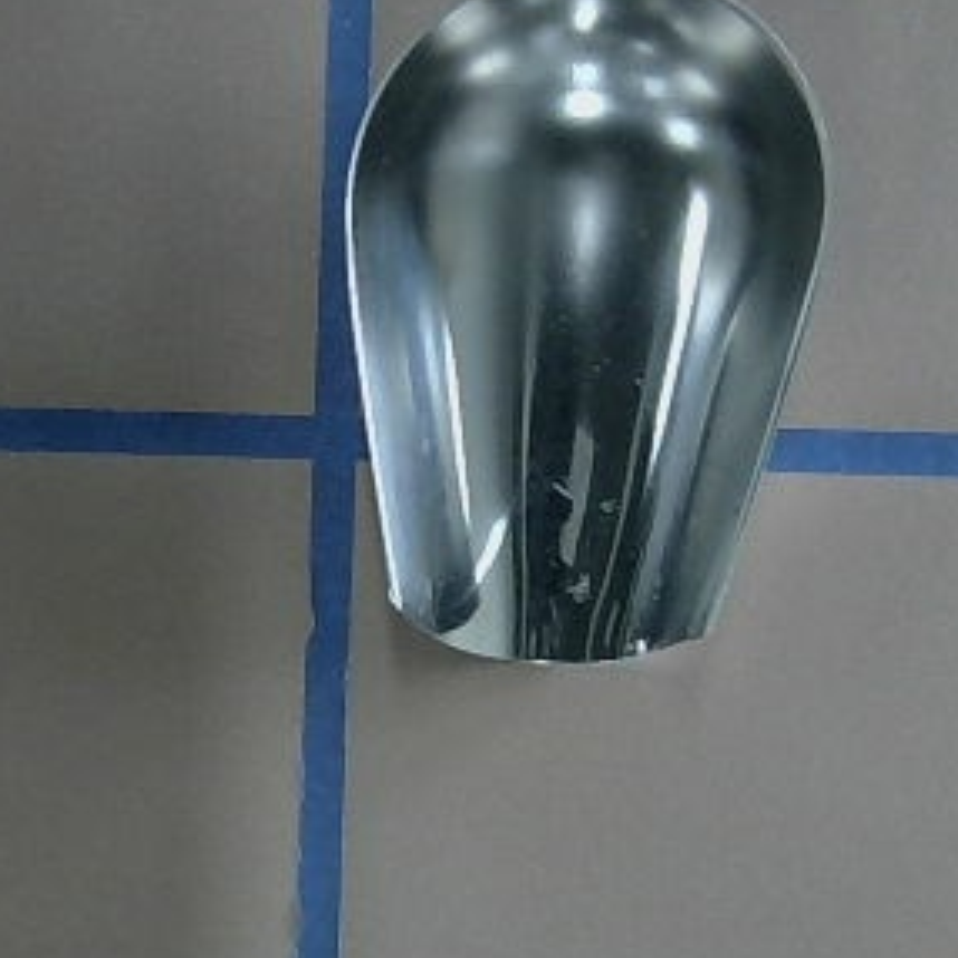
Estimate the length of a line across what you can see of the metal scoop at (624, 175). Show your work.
Actual size ≈ 9.5 cm
Opposite edges: (353, 175), (825, 175)
Size in pixels = 825 - 353 = 472 px
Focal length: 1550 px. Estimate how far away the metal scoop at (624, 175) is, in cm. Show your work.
Depth = focal length * actual size / size in pixels = 1550 * 9.5 / 472 = 31.2 cm
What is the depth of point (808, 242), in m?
0.314
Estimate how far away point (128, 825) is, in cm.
35.4
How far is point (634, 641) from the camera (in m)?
0.334
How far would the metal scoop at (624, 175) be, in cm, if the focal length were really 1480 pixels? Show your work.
Depth = focal length * actual size / size in pixels = 1480 * 9.5 / 472 = 29.8 cm
